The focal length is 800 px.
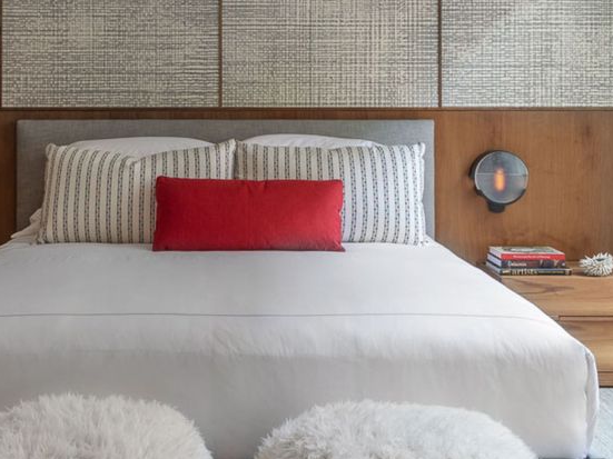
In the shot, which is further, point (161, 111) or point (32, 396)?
point (161, 111)

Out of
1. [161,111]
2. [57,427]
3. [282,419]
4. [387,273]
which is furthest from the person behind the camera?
[161,111]

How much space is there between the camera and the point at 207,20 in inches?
137

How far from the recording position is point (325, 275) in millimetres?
2322

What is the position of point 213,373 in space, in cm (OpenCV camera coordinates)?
(-20, 31, 173)

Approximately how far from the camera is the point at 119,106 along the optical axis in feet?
11.4

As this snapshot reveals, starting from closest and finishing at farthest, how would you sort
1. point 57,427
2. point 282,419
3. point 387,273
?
point 57,427 → point 282,419 → point 387,273

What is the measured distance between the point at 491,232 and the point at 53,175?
1.97 metres

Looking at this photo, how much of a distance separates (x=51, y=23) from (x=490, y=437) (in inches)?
106

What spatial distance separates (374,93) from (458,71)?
392mm

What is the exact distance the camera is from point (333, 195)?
291 centimetres

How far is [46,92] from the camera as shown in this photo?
3426 mm

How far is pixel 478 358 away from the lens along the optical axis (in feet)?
5.93

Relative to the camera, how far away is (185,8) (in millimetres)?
3462

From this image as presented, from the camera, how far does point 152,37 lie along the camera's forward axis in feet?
11.3

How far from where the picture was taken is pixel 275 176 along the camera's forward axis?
10.2 ft

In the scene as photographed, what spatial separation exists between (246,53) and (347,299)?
1824 millimetres

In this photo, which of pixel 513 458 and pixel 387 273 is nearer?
pixel 513 458

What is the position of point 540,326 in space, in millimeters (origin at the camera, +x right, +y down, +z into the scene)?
(524, 216, 1915)

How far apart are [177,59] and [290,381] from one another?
212cm

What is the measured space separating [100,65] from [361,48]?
3.85ft

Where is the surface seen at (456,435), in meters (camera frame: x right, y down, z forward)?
(0.27, 0.37, 1.53)

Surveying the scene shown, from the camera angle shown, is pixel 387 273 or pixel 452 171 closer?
pixel 387 273
